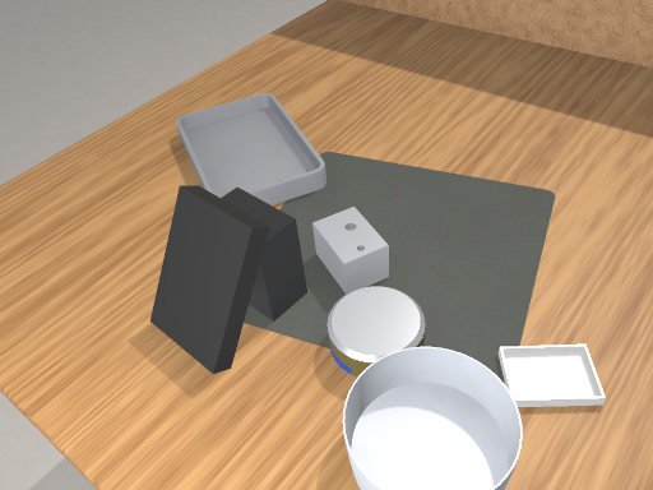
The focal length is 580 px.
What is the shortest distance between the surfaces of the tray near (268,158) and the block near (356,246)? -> 9.8 centimeters
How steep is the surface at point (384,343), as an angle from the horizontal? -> 0°
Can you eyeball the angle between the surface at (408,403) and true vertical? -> 90°
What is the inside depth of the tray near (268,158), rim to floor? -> 2.1 centimeters
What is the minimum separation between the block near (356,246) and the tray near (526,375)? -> 13.3 centimeters
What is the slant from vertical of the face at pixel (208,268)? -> 32°
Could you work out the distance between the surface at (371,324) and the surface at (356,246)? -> 8.9 centimeters
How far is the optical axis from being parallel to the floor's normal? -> 47°
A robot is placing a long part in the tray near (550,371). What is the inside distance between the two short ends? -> 6.8 centimeters
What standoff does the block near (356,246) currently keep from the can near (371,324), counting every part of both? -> 2.3 centimeters
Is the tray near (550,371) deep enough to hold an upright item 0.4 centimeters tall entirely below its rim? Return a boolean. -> true
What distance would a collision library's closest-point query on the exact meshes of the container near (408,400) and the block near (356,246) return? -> 11.4 centimeters
